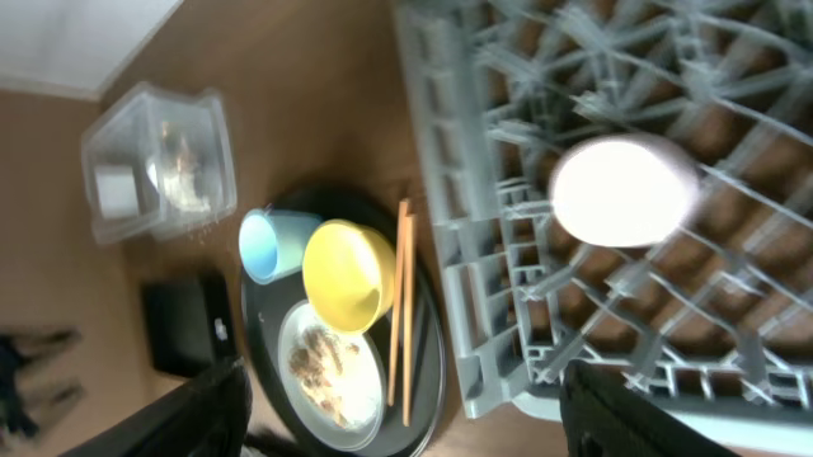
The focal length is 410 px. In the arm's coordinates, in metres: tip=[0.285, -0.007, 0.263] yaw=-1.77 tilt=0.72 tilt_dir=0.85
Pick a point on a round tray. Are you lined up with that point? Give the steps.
Round tray: pixel (332, 202)
Spot straight below the gripper: (619, 249)
Offset right in the image ≈ -0.315 m
Offset up in the image ≈ 0.026 m
Image right, in the arm's axes = (cos(yaw), sin(yaw)) = (cos(-1.77), sin(-1.77)) = (-0.198, -0.980)
Image up, in the arm's axes = (-sin(yaw), cos(yaw)) = (0.980, -0.198)
Move = offset right · image right + offset up · image up = -0.315 · (-0.198, -0.980) + 0.026 · (0.980, -0.198) = (0.088, 0.304) m
New position = tip + move = (0.285, -0.007) + (0.088, 0.304) = (0.373, 0.297) m
Distance to move = √(0.088² + 0.304²) = 0.316 m
Lined up (within 0.02 m)? 0.316 ≥ 0.02, so no
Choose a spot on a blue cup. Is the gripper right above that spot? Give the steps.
Blue cup: pixel (277, 230)
Spot straight below the gripper: (619, 249)
Offset right in the image ≈ -0.320 m
Offset up in the image ≈ -0.002 m
Image right, in the arm's axes = (cos(yaw), sin(yaw)) = (cos(-1.77), sin(-1.77)) = (-0.198, -0.980)
Image up, in the arm's axes = (-sin(yaw), cos(yaw)) = (0.980, -0.198)
Move = offset right · image right + offset up · image up = -0.320 · (-0.198, -0.980) + (-0.002) · (0.980, -0.198) = (0.061, 0.314) m
New position = tip + move = (0.285, -0.007) + (0.061, 0.314) = (0.346, 0.307) m
Distance to move = √(0.061² + 0.314²) = 0.320 m
Lined up (within 0.02 m)? 0.320 ≥ 0.02, so no
